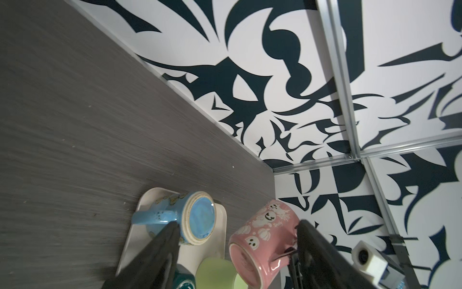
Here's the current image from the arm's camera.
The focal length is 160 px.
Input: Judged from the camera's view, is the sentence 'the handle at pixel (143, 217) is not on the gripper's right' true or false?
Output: true
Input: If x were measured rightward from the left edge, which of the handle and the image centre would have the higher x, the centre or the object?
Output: the centre
